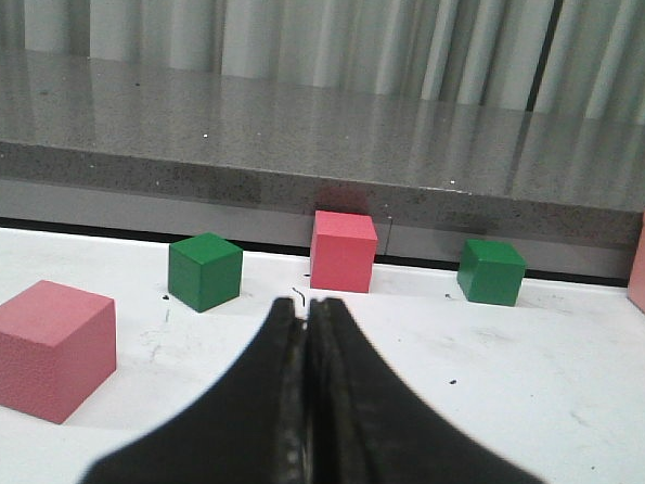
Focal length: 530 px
- depth at the point at (423, 445): 6.7 centimeters
- estimated depth of the point at (153, 193): 56.4 centimeters
- closer to camera (the point at (411, 363) vs the point at (497, 97)): the point at (411, 363)
- Euclidean distance the point at (560, 191) to the point at (497, 97): 64.7 centimeters
